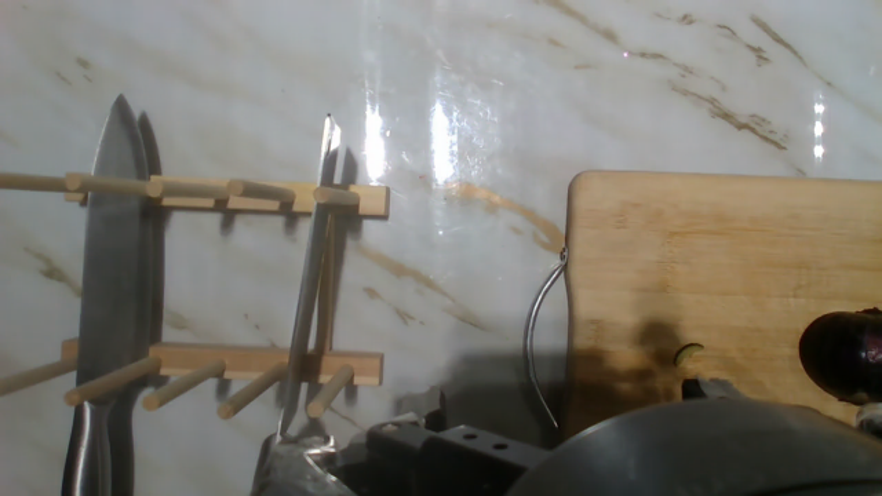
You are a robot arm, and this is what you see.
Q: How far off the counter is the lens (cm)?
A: around 42.8 cm
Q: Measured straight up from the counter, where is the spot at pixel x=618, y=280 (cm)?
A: around 1.8 cm
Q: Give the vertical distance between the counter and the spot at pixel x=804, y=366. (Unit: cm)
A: around 1.9 cm
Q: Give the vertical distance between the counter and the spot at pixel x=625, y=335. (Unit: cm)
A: around 1.7 cm
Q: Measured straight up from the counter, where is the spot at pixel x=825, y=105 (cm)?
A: around 0.0 cm
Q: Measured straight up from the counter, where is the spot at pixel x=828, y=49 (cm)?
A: around 0.0 cm
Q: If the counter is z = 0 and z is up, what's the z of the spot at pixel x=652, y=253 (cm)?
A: around 1.8 cm
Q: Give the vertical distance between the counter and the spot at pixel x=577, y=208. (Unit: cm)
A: around 1.8 cm
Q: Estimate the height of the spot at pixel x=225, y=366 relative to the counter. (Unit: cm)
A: around 1.8 cm
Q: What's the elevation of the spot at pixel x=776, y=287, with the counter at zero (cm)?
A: around 1.8 cm
